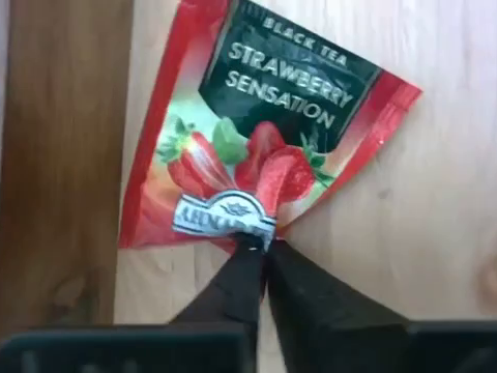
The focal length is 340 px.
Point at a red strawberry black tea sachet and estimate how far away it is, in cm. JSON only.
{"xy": [275, 112], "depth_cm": 8.7}
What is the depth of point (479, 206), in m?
0.078
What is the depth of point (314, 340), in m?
0.061
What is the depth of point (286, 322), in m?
0.079
